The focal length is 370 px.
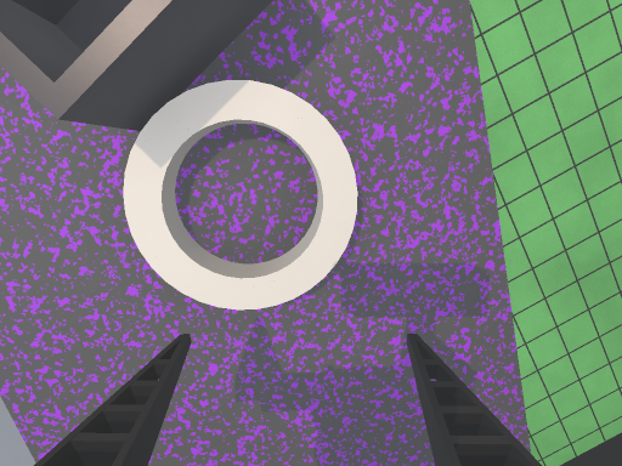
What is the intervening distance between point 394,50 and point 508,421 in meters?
0.245

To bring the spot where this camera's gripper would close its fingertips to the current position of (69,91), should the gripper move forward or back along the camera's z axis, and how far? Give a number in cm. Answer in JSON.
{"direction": "back", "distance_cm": 2.1}

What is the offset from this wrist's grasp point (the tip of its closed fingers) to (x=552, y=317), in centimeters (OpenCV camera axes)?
(15.9, 1.6, 10.3)

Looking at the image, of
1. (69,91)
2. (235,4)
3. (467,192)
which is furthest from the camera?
(467,192)

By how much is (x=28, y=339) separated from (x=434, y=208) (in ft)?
0.783

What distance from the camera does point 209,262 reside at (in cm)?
19.1

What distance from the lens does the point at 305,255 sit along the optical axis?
0.604 ft

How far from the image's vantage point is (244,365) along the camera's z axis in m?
0.221

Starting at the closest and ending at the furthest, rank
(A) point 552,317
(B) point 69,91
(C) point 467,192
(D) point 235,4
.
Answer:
1. (B) point 69,91
2. (D) point 235,4
3. (C) point 467,192
4. (A) point 552,317

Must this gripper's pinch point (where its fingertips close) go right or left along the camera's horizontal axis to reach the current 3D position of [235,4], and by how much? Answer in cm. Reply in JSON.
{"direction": "left", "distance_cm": 2.5}

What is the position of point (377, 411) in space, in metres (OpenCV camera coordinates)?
(0.042, 0.115, 0.236)

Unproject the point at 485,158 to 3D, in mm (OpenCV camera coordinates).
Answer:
(98, -42, 207)

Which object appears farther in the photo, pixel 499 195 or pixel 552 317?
pixel 552 317

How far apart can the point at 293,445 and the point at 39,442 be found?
0.151 m

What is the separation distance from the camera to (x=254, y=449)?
9.22 inches

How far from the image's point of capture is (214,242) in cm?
20.3

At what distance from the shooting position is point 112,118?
0.473 feet

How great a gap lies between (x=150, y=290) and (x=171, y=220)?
0.159 ft

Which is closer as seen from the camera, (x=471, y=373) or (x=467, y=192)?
(x=467, y=192)

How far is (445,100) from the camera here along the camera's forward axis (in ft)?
0.648

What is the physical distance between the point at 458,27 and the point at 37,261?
25.3 cm

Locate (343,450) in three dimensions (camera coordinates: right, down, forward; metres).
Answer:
(0.021, 0.142, 0.241)

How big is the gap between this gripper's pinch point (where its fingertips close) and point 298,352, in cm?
9.5

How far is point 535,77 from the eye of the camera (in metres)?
0.202

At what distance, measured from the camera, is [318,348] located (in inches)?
8.77

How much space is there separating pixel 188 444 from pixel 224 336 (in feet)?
0.251

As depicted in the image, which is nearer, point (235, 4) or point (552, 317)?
point (235, 4)
